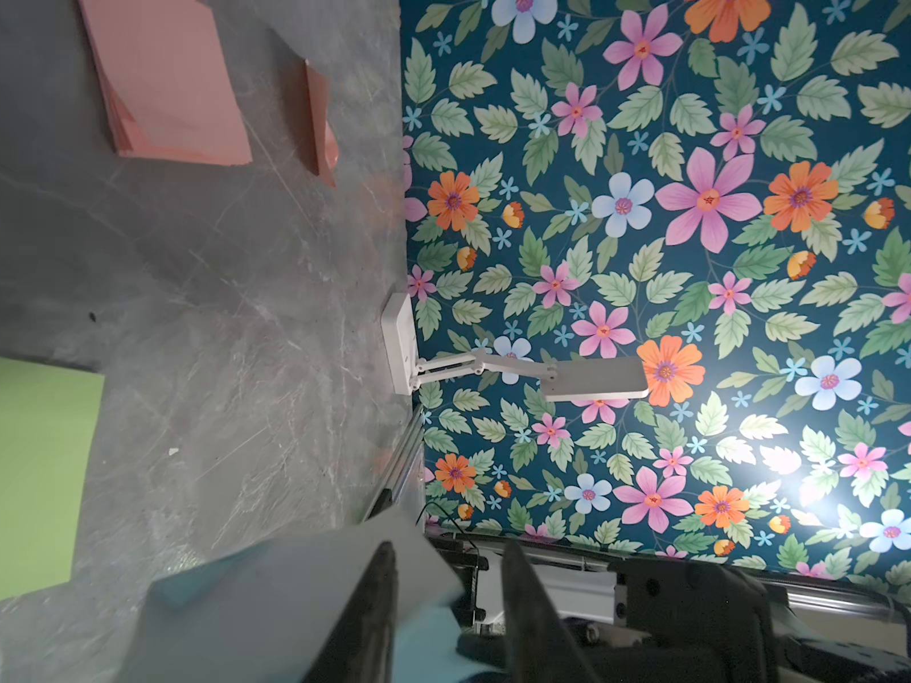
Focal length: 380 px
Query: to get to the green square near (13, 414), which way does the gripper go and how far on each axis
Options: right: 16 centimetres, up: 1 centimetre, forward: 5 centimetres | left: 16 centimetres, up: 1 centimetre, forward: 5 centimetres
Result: left: 16 centimetres, up: 1 centimetre, forward: 5 centimetres
